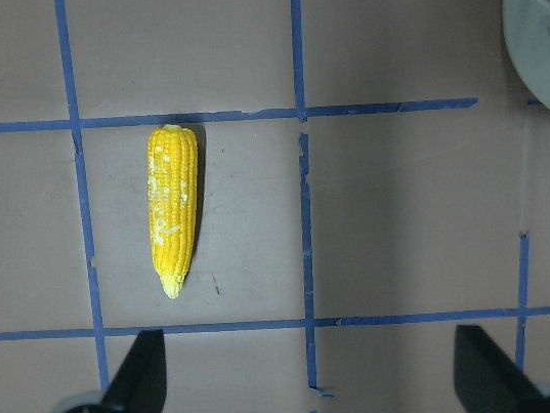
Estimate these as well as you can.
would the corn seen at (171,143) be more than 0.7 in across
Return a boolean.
True
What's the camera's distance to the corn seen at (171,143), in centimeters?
45.8 cm.
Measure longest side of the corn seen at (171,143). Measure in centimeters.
18.4 cm.
